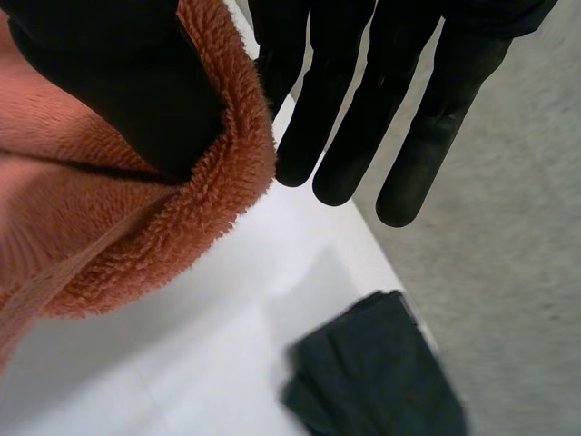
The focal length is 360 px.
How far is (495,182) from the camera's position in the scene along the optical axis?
60.1 cm

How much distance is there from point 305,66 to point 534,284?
580 mm

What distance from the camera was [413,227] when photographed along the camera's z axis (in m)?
0.685

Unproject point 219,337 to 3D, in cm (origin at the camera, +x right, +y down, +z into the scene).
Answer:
(-6.3, 11.4, 33.2)

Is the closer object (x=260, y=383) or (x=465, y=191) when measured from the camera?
(x=260, y=383)

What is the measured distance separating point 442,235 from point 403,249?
7.9cm

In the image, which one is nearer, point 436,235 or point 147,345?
point 147,345

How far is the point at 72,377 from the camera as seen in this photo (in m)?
0.232

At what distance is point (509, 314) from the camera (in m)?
0.637

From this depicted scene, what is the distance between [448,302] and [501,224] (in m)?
0.177

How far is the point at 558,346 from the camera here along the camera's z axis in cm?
61.0

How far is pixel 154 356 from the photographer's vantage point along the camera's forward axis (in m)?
0.279

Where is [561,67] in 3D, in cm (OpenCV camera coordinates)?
(40.6, -21.8, 52.4)

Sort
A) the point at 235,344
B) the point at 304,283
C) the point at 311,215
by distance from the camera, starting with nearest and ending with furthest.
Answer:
1. the point at 235,344
2. the point at 304,283
3. the point at 311,215

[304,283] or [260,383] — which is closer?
[260,383]

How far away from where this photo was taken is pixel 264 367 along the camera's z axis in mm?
355

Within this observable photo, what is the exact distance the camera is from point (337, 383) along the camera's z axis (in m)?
0.347

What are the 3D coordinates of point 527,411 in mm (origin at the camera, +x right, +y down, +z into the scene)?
(448, 365, 660)

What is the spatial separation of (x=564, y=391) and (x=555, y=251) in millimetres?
259

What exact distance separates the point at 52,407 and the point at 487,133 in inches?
25.79

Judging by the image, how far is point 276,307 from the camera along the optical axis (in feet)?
1.336

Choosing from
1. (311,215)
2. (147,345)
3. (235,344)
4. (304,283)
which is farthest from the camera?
(311,215)

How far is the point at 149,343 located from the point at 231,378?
3.37 inches
